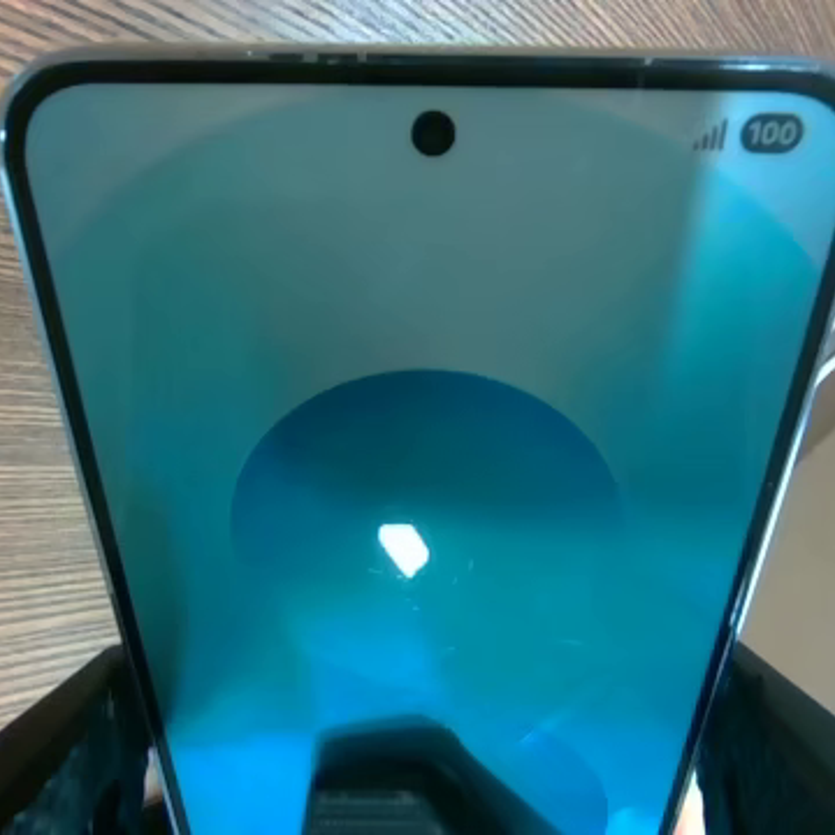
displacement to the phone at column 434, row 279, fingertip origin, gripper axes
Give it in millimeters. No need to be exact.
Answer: right 2 / up 54 / back 5
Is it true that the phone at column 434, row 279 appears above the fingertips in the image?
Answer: yes
